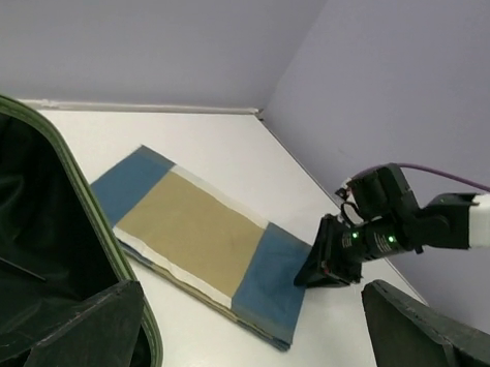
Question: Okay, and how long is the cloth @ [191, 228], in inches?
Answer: 14.6 in

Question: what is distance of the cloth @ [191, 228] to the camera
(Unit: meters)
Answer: 0.646 m

